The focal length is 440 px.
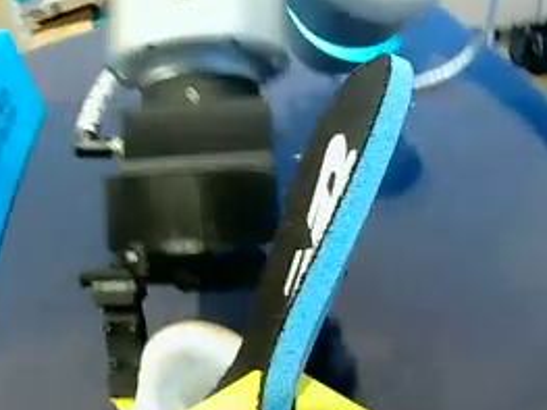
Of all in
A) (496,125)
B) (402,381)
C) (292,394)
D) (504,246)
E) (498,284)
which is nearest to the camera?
(292,394)

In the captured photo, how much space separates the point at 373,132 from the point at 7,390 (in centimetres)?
33.4

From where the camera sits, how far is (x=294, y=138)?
1.458 feet

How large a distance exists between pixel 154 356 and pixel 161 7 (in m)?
0.15

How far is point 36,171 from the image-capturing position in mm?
467

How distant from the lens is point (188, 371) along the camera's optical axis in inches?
6.96

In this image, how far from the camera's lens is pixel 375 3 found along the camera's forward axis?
228mm

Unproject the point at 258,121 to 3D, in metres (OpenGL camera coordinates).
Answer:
(-0.006, 0.036, -0.189)

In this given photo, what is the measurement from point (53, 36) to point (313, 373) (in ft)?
5.50

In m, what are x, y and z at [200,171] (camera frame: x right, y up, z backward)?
(-0.029, 0.013, -0.172)

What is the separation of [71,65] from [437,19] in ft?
1.99

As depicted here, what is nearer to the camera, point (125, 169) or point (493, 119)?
point (125, 169)

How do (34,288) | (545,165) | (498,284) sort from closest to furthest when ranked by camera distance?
(498,284)
(34,288)
(545,165)

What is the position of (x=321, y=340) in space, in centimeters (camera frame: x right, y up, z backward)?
(3.3, -9.2, -29.0)

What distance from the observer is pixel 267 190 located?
17.9cm

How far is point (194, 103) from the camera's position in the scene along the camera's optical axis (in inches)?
7.47

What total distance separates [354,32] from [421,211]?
16.4cm

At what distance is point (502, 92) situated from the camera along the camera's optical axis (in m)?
0.47

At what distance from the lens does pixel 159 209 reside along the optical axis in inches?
6.69

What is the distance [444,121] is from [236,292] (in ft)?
0.93

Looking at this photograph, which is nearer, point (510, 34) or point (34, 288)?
point (34, 288)

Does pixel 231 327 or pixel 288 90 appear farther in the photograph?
pixel 288 90

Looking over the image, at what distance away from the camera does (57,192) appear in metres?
0.43
